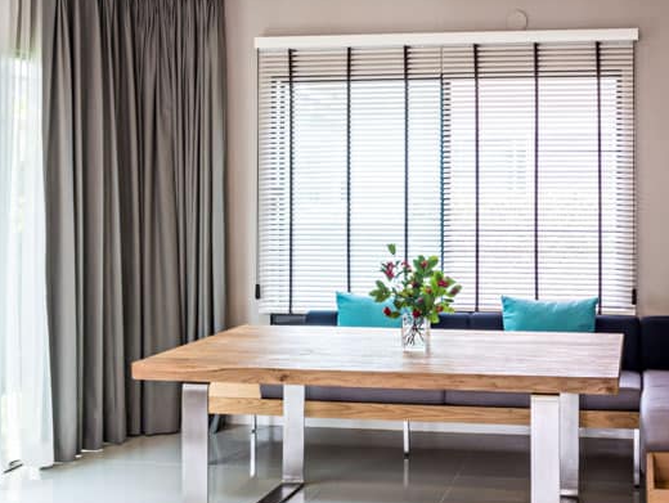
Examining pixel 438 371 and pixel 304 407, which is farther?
pixel 304 407

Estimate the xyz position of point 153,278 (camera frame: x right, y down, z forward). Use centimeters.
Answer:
(-104, 16, 582)

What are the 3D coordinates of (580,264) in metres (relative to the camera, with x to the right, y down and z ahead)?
(1.38, 0.07, 5.51)

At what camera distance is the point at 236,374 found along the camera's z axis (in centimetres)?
350

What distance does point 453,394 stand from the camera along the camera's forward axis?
4872 mm

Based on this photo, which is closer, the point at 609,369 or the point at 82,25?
the point at 609,369

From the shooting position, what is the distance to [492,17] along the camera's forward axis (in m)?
5.61

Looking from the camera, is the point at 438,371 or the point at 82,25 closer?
the point at 438,371

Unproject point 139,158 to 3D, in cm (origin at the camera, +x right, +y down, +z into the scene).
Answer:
(-112, -53, 580)

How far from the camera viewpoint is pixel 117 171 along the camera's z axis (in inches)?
220

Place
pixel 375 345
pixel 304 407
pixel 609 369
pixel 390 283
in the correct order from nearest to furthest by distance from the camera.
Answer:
pixel 609 369
pixel 375 345
pixel 304 407
pixel 390 283

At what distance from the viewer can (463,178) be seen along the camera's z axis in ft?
18.5

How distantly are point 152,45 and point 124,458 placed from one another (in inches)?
92.2

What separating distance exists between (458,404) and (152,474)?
5.05 feet

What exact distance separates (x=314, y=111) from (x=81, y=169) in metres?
1.37

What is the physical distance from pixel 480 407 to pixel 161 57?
2756 millimetres

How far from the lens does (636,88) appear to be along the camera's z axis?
214 inches

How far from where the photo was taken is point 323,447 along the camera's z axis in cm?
544

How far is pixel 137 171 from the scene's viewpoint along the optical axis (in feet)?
18.8

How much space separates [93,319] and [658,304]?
3083mm

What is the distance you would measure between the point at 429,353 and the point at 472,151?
2.11m

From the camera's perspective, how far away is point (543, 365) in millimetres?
3443

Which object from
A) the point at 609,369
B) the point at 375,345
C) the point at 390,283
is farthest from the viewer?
the point at 390,283
